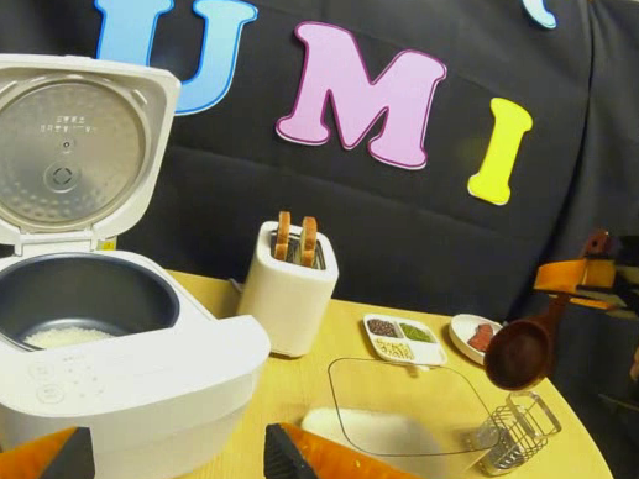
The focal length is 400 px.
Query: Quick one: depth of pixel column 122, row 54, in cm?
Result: 63.0 centimeters
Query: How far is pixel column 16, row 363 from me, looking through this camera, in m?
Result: 0.171 meters
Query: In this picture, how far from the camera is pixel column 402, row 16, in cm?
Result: 73.3 centimeters
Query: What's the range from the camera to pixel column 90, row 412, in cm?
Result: 17.1 centimeters
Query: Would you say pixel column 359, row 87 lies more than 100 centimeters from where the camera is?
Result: no
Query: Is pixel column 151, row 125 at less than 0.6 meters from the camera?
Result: yes
